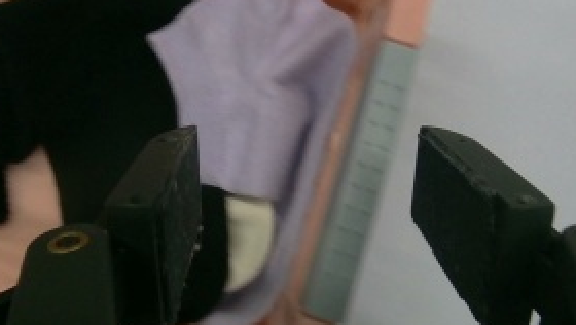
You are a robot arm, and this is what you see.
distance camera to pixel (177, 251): 8.2 cm
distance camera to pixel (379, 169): 12.2 cm
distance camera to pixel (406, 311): 19.6 cm
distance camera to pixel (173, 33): 17.9 cm
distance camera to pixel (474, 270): 8.0 cm
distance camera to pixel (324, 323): 11.7 cm
